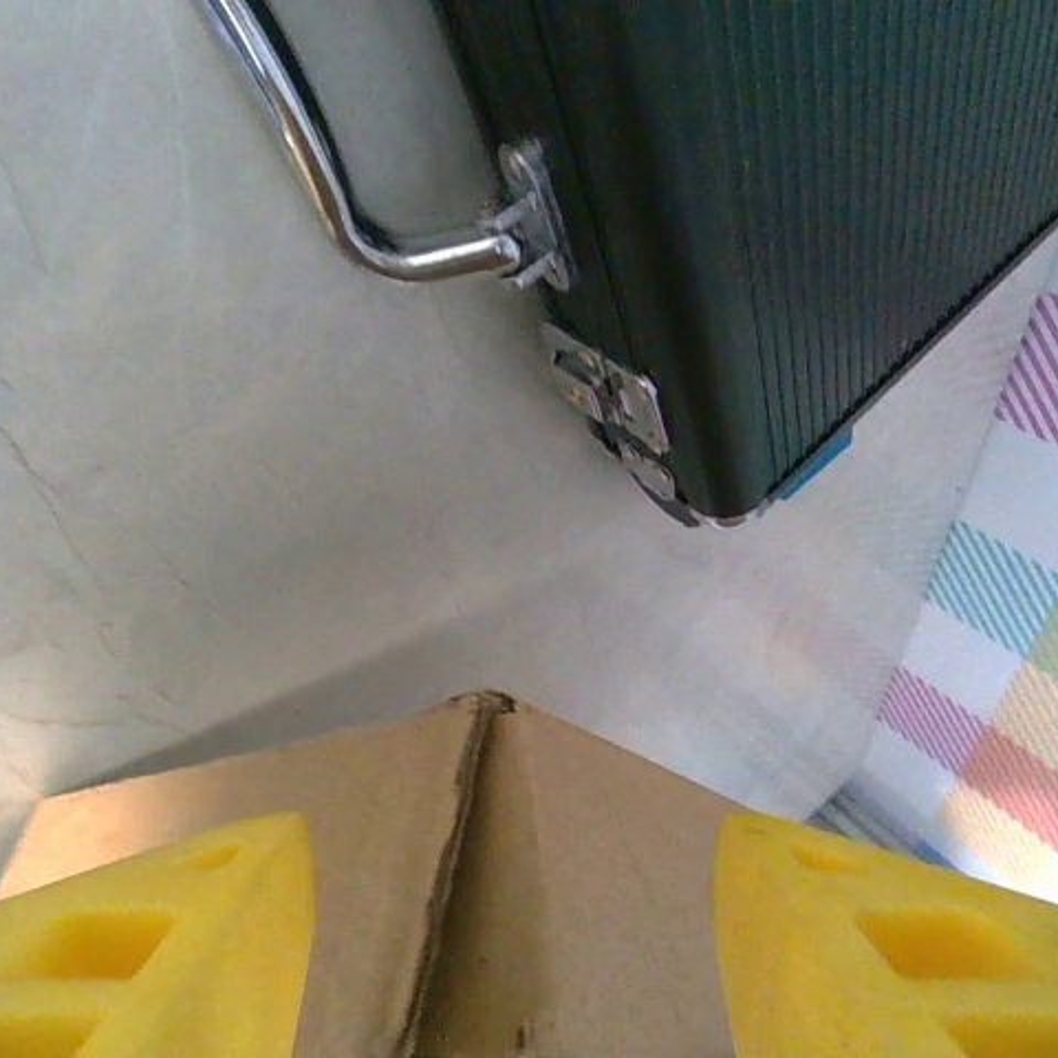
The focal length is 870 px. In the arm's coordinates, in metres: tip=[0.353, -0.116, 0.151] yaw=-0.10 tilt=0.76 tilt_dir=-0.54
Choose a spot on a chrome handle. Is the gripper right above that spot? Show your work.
Chrome handle: at (344, 210)
Spot straight below the gripper: (67, 365)
Error right in the picture ≈ 0.058 m
Error up in the picture ≈ 0.018 m
Picture right, in the arm's axes = (cos(yaw), sin(yaw)) = (cos(-0.10), sin(-0.10)) = (0.995, -0.100)
Picture up, in the arm's axes = (-sin(yaw), cos(yaw)) = (0.100, 0.995)
Move = error right × picture right + error up × picture up = 0.058 × (0.995, -0.100) + 0.018 × (0.100, 0.995) = (0.060, 0.012) m
Goal = tip + move = (0.353, -0.116) + (0.060, 0.012) = (0.413, -0.104) m
Length of the move = √(0.060² + 0.012²) = 0.061 m
Lined up (within 0.02 m)? 0.061 ≥ 0.02, so no
